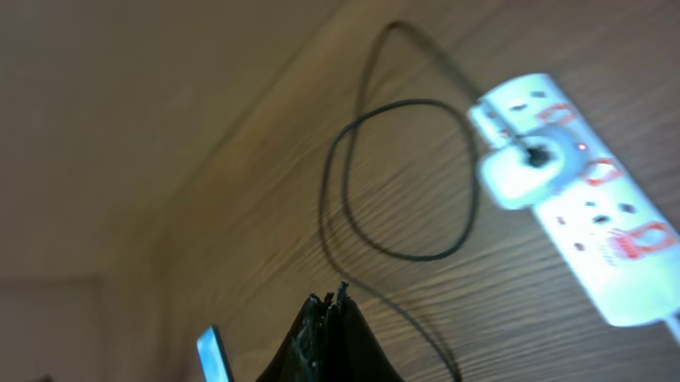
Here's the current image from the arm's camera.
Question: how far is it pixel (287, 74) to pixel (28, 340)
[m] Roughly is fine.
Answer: 1.03 m

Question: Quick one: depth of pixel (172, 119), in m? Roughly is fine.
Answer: 0.58 m

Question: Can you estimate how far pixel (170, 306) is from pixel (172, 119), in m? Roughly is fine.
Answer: 0.42 m

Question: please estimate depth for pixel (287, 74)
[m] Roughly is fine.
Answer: 0.55 m

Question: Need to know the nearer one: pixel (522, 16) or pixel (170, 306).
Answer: pixel (522, 16)

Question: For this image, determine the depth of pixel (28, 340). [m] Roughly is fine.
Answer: 0.92 m

